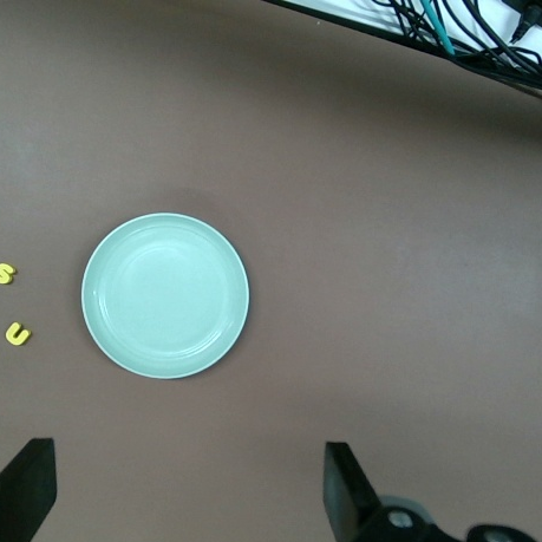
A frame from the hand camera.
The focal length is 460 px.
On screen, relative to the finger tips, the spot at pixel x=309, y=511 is lower.
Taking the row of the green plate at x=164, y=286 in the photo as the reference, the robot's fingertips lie below it.
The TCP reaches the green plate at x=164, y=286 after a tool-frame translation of 5.8 cm left, 1.2 cm up and 40.5 cm forward.
